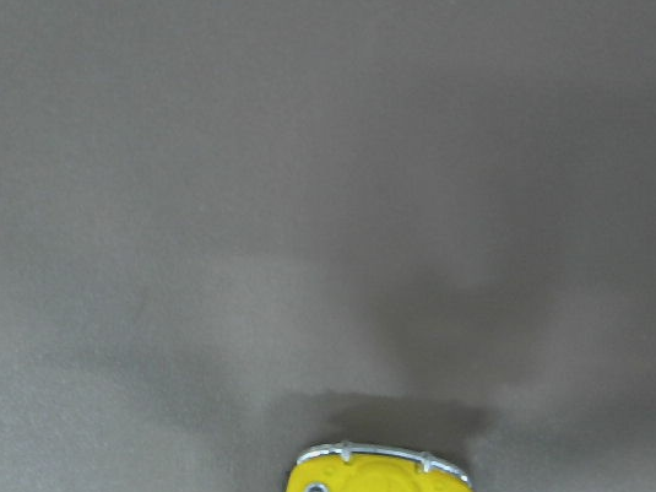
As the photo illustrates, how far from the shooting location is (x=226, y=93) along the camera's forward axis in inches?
4.94

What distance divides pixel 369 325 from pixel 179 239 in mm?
50

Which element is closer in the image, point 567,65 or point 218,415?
point 567,65

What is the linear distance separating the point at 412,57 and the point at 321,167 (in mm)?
31

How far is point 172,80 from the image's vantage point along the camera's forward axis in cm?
12.5

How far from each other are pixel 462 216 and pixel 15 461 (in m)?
0.134

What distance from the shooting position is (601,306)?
0.137 metres

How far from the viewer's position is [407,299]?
138 mm

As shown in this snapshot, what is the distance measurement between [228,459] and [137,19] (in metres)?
0.110

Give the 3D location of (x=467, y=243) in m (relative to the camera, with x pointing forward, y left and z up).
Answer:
(0.133, -0.033, 0.001)

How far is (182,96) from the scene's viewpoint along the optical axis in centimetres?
12.6

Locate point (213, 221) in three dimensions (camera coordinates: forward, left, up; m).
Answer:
(0.133, 0.027, 0.006)

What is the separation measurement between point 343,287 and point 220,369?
0.038m

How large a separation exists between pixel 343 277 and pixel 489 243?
35 mm

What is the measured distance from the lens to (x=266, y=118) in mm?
127

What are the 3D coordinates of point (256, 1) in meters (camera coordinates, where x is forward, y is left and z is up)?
(0.120, 0.015, 0.051)

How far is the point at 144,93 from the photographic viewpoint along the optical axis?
0.126 m

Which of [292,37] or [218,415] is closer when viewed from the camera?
[292,37]

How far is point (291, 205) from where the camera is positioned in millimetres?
132

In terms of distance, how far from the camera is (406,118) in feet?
0.413

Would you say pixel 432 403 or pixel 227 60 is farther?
pixel 432 403
